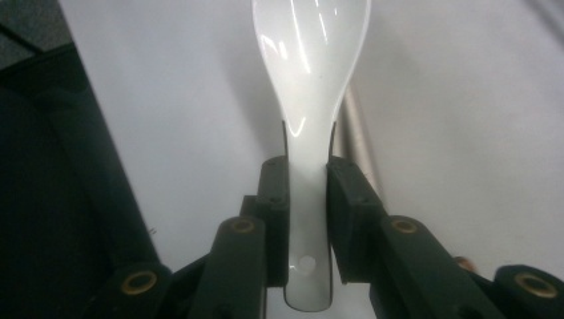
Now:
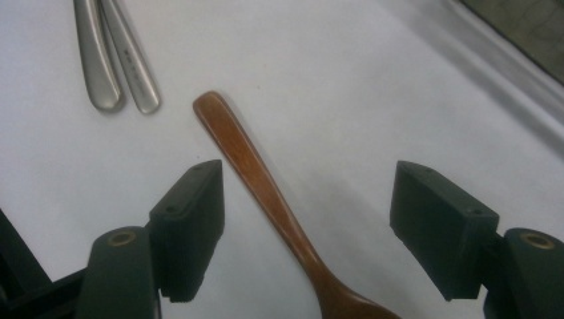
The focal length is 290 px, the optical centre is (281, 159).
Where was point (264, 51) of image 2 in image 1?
[517, 216]
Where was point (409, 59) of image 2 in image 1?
out of view
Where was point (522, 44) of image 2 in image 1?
out of view
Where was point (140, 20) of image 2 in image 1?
[376, 134]
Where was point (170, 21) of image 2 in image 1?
[411, 147]
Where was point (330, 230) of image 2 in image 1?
out of view
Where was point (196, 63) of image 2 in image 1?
[435, 206]
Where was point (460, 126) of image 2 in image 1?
out of view
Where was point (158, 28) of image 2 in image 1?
[396, 150]
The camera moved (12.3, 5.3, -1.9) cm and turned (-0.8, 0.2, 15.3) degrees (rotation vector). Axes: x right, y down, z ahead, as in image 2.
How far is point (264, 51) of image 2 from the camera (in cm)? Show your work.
In image 1: (517, 216)
Lens distortion: small
With the camera's turn undone = (517, 216) rotated by (0.8, -0.2, -15.3) degrees = (521, 148)
Shift in x = 521 - 264 = 257 px
Pixels from centre = 521 - 281 = 240 px
Depth = (focal length × move right - pixels from centre × move ahead) / shift = (290 × 12.3 - 240 × (-1.9)) / 257 = (3567 - (-456)) / 257 = 4023 / 257 = 15.7 cm
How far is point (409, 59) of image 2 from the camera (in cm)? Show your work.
In image 1: out of view, so can't triangulate
Estimated depth ≈ 14.7 cm
